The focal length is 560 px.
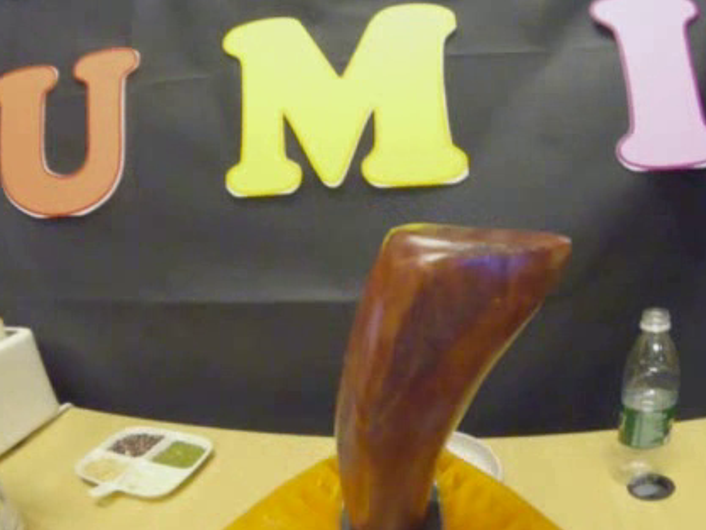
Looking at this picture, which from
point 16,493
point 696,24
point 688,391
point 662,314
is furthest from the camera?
point 688,391

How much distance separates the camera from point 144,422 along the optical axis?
758 mm

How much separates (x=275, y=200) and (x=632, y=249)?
51.0 centimetres

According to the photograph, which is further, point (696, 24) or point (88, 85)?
point (88, 85)

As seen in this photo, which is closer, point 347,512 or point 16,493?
point 347,512

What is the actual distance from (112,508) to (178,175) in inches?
21.16

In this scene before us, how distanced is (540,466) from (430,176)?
1.459 feet

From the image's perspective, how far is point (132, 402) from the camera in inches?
33.30

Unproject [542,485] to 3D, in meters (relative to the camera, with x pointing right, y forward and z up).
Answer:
(0.202, 0.522, -0.275)

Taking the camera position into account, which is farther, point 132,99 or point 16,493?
point 132,99

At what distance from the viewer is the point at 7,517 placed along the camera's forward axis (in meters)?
0.375

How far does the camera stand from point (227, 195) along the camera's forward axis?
0.776 metres

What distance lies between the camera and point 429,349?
0.265ft

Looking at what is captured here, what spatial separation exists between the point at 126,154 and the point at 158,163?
0.204 ft

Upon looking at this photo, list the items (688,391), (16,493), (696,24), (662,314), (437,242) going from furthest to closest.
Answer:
1. (688,391)
2. (696,24)
3. (16,493)
4. (662,314)
5. (437,242)

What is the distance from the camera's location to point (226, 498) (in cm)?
55.3

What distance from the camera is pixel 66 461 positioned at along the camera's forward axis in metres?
0.620

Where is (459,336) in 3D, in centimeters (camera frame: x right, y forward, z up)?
(1.6, 8.0, -1.2)

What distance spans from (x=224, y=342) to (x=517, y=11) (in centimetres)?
69.8

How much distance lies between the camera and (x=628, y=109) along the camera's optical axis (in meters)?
0.641

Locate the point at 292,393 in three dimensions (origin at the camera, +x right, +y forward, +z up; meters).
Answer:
(-0.093, 0.798, -0.221)

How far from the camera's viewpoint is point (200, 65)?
757mm
